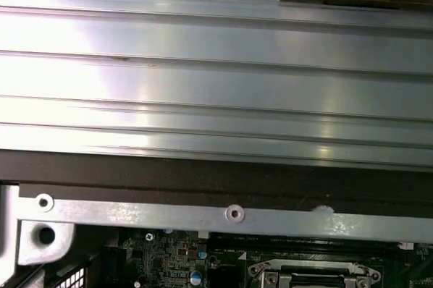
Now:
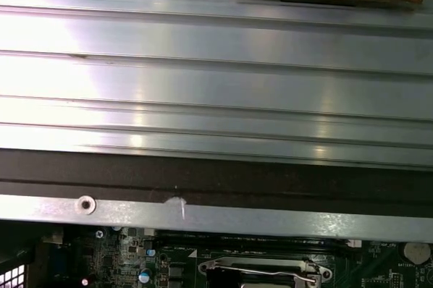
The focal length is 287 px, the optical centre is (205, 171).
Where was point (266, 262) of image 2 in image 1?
[315, 264]
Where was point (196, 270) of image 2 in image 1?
[246, 273]
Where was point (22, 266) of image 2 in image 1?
[82, 269]
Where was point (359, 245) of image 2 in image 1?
[411, 247]
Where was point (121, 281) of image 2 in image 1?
[170, 284]
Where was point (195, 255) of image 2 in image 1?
[244, 258]
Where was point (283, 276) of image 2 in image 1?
[333, 278]
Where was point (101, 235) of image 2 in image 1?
[150, 238]
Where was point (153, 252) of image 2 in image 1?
[204, 254]
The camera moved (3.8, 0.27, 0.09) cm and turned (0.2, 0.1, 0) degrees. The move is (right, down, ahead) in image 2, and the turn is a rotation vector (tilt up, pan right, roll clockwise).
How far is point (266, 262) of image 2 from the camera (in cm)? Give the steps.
Match in image 1: (315, 264)
Lens distortion: small
With the camera's turn undone = (315, 264) rotated by (-0.2, -0.1, 0) degrees = (315, 265)
Disparity in x = 315 - 266 = 49 px
Pixels from centre = 315 - 205 = 110 px
Depth = (focal length * move right - pixels from centre * move ahead) / disparity = (287 * 3.8 - 110 * 0.09) / 49 = (1090.6 - 9.9) / 49 = 1080.7 / 49 = 22.1 cm
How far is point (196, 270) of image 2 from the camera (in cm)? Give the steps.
Match in image 1: (246, 273)
Lens distortion: small
With the camera's turn undone = (246, 273) rotated by (-0.2, -0.1, 0) degrees = (246, 274)
Disparity in x = 246 - 196 = 50 px
Pixels from centre = 246 - 205 = 41 px
Depth = (focal length * move right - pixels from centre * move ahead) / disparity = (287 * 3.8 - 41 * 0.09) / 50 = (1090.6 - 3.69) / 50 = 1086.91 / 50 = 21.7 cm
